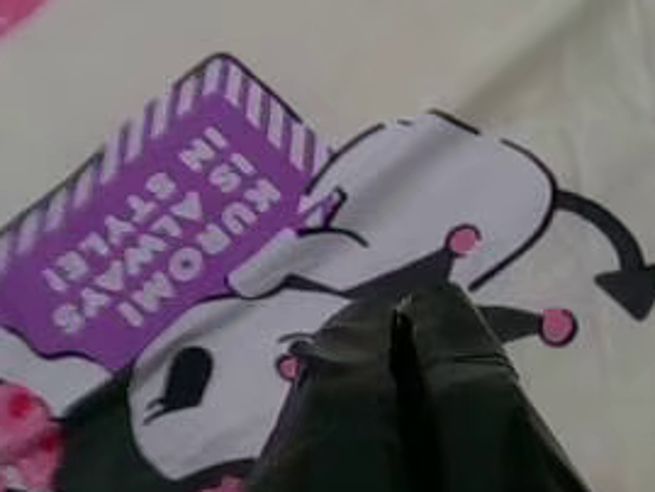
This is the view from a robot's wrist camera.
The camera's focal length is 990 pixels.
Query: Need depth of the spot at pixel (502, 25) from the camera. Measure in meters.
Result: Roughly 0.334 m
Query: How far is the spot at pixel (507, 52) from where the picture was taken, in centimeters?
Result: Roughly 32.9 cm
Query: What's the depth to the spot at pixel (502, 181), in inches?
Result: Roughly 12.1 in
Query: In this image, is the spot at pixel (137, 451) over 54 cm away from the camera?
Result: No
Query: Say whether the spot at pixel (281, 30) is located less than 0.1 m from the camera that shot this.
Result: No
